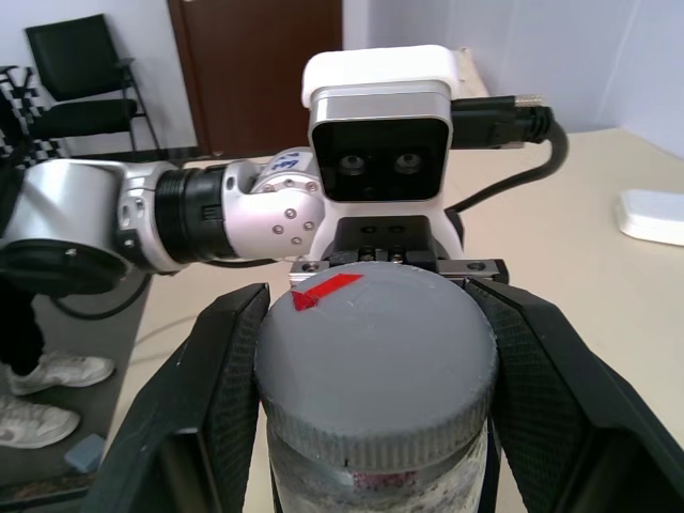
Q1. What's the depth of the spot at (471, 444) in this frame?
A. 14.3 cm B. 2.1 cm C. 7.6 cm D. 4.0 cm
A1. C

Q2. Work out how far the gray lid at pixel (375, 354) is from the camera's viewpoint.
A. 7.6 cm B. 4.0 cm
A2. A

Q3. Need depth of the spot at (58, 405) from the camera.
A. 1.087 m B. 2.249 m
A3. A

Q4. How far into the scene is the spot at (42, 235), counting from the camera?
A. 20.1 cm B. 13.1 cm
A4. A

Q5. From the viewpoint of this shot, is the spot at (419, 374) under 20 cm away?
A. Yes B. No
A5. A

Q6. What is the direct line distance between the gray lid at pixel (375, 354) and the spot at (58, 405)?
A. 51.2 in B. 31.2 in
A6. A

